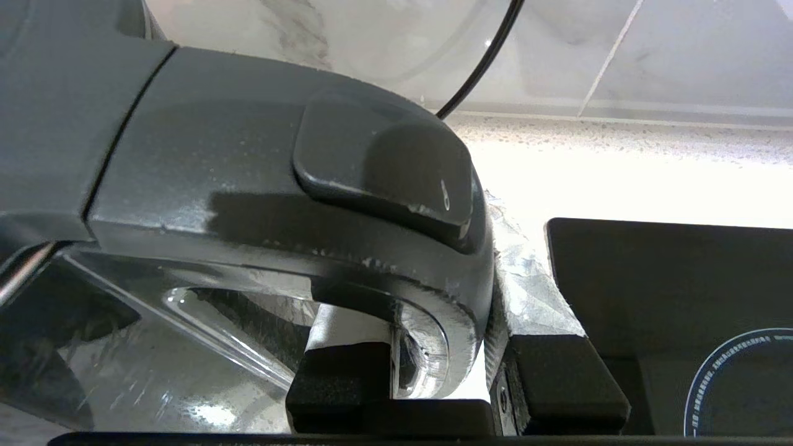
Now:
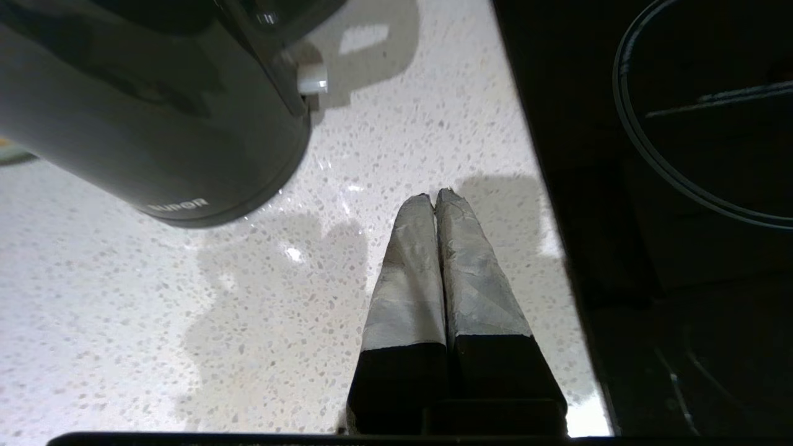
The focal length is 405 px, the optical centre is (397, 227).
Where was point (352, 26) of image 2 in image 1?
hidden
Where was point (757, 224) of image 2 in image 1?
out of view
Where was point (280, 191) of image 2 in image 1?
out of view
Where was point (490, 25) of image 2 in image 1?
hidden
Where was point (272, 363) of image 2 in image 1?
out of view
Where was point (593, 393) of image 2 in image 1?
out of view
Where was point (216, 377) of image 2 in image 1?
out of view
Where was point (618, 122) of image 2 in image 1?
out of view
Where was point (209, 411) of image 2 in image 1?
out of view
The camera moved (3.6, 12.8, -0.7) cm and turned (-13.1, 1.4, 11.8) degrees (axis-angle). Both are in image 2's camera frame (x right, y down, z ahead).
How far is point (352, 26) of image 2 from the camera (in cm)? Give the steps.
In image 1: hidden, so can't triangulate
Estimated depth ≈ 30.9 cm
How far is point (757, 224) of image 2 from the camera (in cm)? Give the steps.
In image 1: out of view, so can't triangulate
Estimated depth ≈ 24.5 cm
